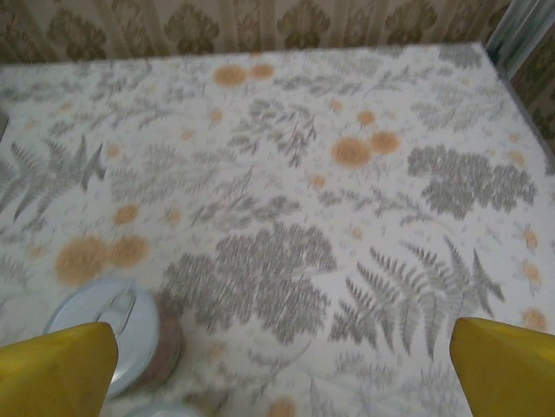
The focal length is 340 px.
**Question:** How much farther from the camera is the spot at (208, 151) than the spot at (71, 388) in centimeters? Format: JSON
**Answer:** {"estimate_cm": 29}

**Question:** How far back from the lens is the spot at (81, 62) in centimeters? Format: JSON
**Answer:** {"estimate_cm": 43}

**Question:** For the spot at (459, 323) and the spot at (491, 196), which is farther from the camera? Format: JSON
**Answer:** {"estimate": "spot at (491, 196)"}

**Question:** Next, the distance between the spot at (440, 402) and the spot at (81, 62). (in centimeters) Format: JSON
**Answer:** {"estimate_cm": 53}

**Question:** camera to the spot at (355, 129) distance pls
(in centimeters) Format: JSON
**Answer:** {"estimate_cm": 38}

